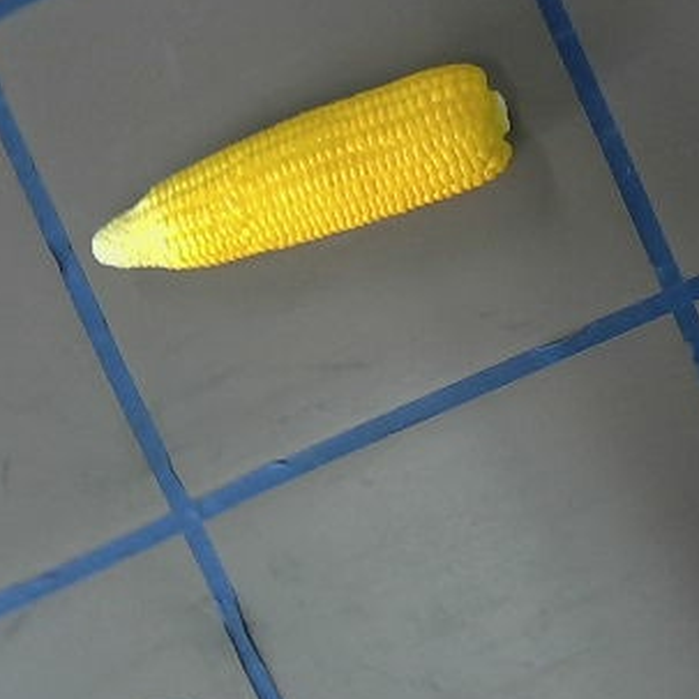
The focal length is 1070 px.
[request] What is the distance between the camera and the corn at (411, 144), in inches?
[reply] About 16.5 inches.
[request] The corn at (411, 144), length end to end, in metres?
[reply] close to 0.187 metres
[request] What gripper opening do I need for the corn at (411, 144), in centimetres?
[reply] Something like 4.9 centimetres.
